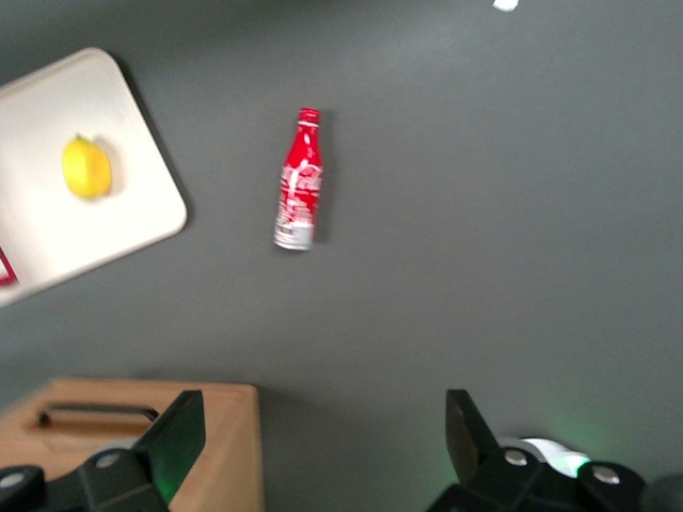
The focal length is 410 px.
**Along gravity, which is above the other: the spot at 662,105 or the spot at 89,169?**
It's the spot at 89,169.

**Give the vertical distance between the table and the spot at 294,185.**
It's 0.029 metres up.

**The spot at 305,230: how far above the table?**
It's 0.022 metres up.

